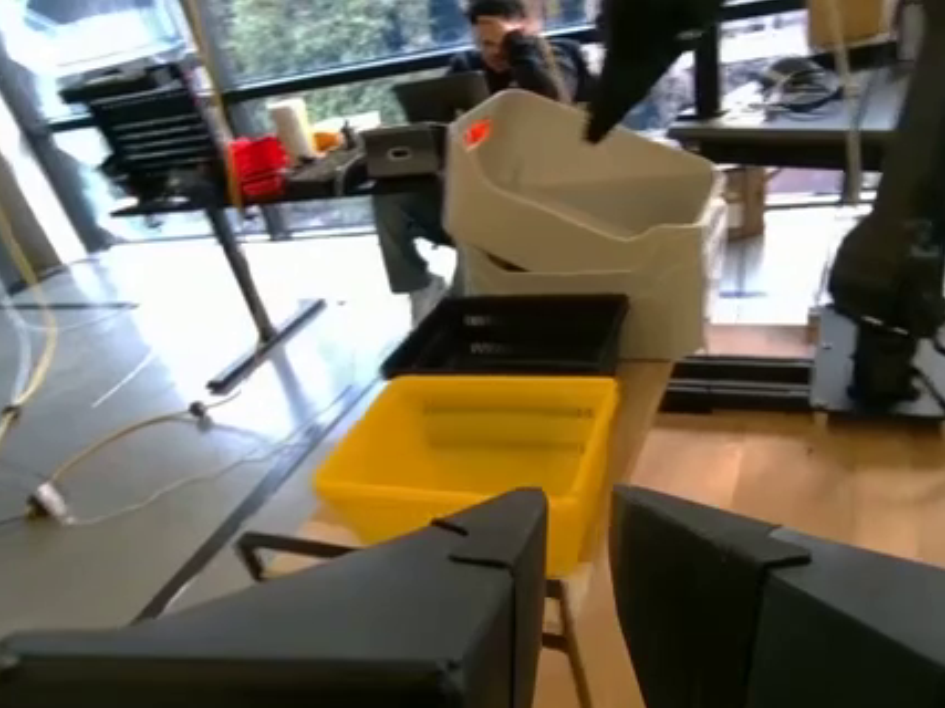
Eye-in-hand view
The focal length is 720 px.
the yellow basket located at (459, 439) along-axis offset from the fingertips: 336 mm
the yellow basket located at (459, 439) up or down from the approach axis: down
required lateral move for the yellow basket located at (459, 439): left
